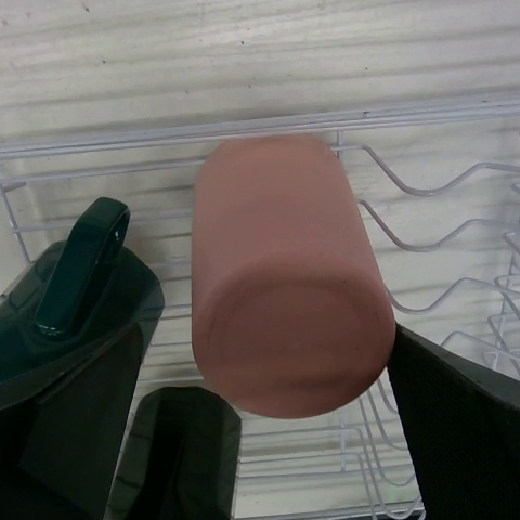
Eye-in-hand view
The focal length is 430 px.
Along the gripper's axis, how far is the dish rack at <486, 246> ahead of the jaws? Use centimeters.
11.2 centimeters
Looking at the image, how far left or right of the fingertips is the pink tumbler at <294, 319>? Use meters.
right 0.010 meters
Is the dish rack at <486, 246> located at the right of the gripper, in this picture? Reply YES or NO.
YES
